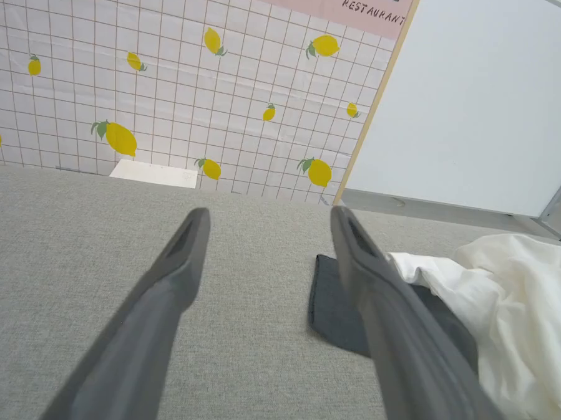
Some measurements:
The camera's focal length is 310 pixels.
What's the range from the camera to the garment near (532,319) in mm?

222

What's the range from the camera to pixel (238,97) in mm?

820

What's the range from the camera to pixel (291,351) in mm?

231

What's the range from the camera to pixel (546,119) in mm?

1256

What's the range from the camera to pixel (555,68) in mm?

1136

What's the range from the camera to pixel (494,105) in mm?

1177

